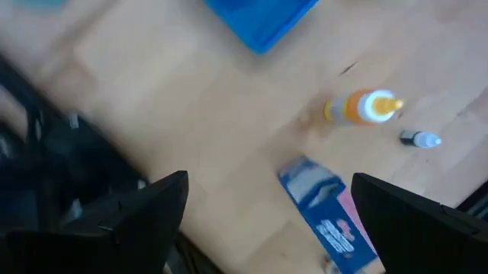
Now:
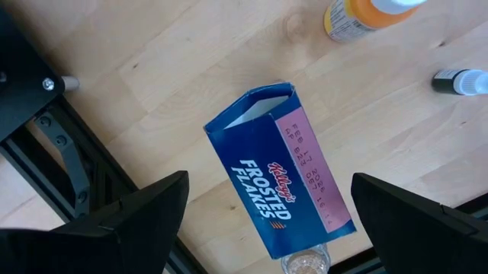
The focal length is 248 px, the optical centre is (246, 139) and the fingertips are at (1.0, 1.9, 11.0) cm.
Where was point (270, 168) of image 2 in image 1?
[338, 223]
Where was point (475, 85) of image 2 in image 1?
[426, 142]
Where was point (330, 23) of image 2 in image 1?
[330, 117]
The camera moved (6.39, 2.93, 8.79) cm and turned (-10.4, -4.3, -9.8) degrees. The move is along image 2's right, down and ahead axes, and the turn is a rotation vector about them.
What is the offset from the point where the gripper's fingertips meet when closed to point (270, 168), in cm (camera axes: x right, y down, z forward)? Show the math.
In image 1: (338, 223)
Lens distortion: small
With the camera's turn undone = (338, 223) rotated by (10.4, 4.3, 9.8) degrees = (343, 192)
Shift in x = 343 - 270 = 73 px
Pixels from centre = 343 - 246 = 97 px
Depth = (focal length * move right - pixels from centre * move ahead) / shift = (248 * 6.39 - 97 * 8.79) / 73 = (1584.72 - 852.63) / 73 = 732.09 / 73 = 10.0 cm
Right of the camera = (x - centre x) * depth / focal length = (270 - 246) * 10.0 / 248 = 1.0 cm
Down from the camera = (y - centre y) * depth / focal length = (168 - 139) * 10.0 / 248 = 1.2 cm
Offset = (right, down, depth) - fingertips = (1.0, 1.2, 10.0) - (1.0, 1.9, 11.0) = (0.0, -0.7, -1.0) cm
Between the fingers? maybe
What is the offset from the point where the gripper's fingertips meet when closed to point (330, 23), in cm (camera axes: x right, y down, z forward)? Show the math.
In image 1: (330, 117)
Lens distortion: small
With the camera's turn undone = (330, 117) rotated by (10.4, 4.3, 9.8) degrees = (361, 87)
Shift in y = 87 - 23 = 64 px
Pixels from centre = 87 - 139 = -52 px
Depth = (focal length * move down - pixels from centre * move ahead) / shift = (248 * 2.93 - (-52) * 8.79) / 64 = (726.64 - (-457.08)) / 64 = 1183.72 / 64 = 18.5 cm
Right of the camera = (x - centre x) * depth / focal length = (330 - 246) * 18.5 / 248 = 6.3 cm
Down from the camera = (y - centre y) * depth / focal length = (23 - 139) * 18.5 / 248 = -8.7 cm
Offset = (right, down, depth) - fingertips = (6.3, -8.7, 18.5) - (1.0, 1.9, 11.0) = (5.3, -10.6, 7.5) cm
Between the fingers? no
